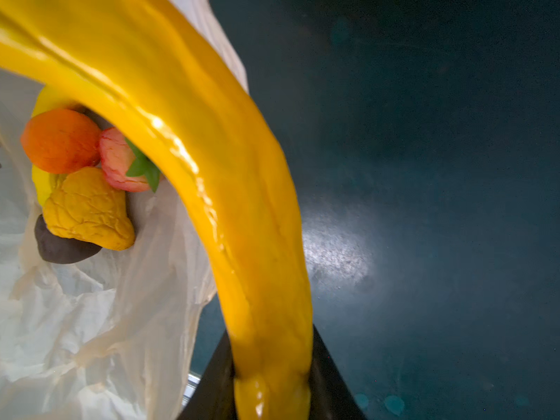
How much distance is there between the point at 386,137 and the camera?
164 mm

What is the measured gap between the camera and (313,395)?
0.228 ft

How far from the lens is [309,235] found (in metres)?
0.20

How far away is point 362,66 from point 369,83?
1.1 cm

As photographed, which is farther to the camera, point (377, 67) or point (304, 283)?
point (377, 67)

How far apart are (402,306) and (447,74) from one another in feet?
0.51

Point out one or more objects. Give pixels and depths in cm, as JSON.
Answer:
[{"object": "orange ball", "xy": [60, 140], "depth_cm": 19.1}, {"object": "strawberry", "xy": [119, 160], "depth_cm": 18.2}]

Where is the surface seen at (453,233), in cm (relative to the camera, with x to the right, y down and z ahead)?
(11.8, 1.5, 16.9)

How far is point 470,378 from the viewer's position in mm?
194

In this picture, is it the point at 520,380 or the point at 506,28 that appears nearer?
the point at 506,28

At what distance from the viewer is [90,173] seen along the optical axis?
20.8 centimetres

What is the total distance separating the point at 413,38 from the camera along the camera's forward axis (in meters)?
0.14

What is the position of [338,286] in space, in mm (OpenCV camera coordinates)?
(49, 61, 205)

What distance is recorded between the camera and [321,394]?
6.3cm

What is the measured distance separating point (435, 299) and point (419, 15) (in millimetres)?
179

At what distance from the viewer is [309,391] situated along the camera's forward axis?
0.234 feet

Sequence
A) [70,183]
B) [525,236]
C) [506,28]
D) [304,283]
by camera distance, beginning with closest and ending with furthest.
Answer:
[304,283] < [506,28] < [525,236] < [70,183]

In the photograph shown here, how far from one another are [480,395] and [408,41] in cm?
24.8
